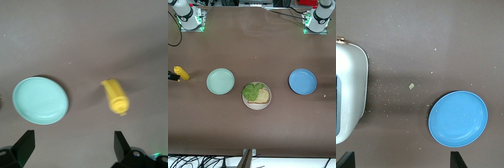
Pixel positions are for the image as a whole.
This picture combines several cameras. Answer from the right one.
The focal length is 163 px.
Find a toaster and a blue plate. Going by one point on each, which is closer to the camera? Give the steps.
Toaster: at (347, 71), depth: about 32.0 cm
Blue plate: at (458, 118), depth: about 54.2 cm
Compare the depths: 32.0 < 54.2
Closer: toaster
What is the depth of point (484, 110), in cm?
53.1
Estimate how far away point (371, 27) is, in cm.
44.8
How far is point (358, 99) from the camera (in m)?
0.384
